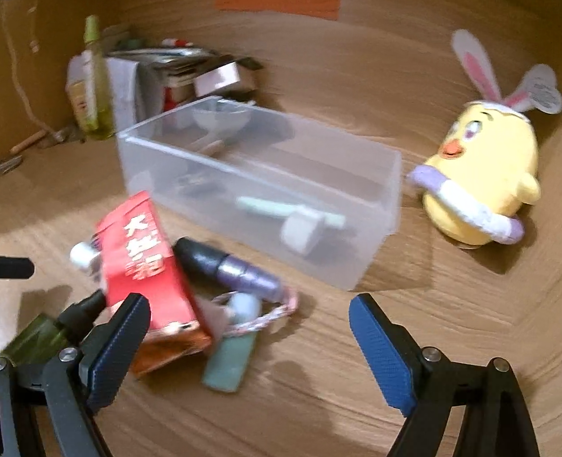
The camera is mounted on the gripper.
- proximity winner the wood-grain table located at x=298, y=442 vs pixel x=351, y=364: wood-grain table located at x=298, y=442
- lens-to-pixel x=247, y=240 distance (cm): 24.4
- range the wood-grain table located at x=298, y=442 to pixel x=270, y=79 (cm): 46.7
